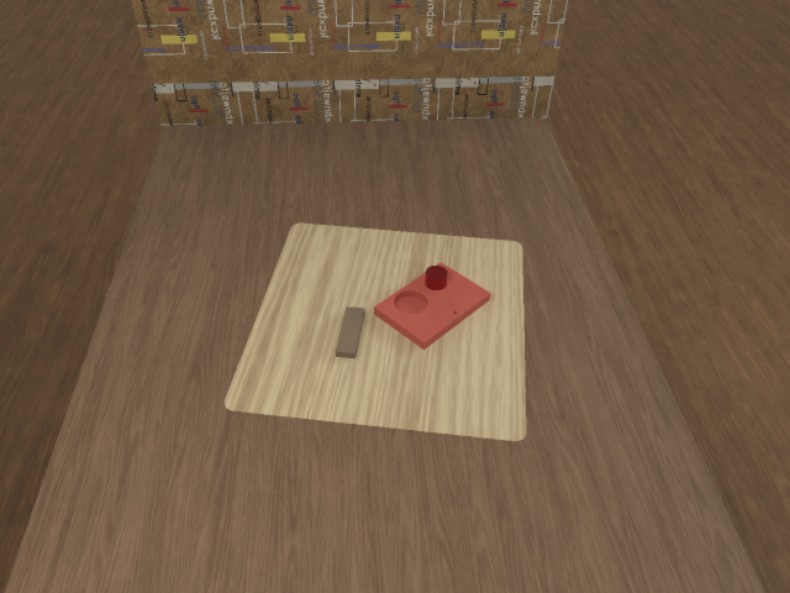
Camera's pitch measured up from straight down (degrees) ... 47 degrees
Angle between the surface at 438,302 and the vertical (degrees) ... 90 degrees
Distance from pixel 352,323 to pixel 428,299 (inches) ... 4.2 inches
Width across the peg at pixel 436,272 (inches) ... 1.1 inches
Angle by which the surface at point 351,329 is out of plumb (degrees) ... 90 degrees
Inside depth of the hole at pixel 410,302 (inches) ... 0.4 inches
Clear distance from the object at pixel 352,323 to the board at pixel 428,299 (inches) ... 0.5 inches
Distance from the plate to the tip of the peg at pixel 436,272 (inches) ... 0.7 inches
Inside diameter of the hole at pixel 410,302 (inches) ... 1.7 inches
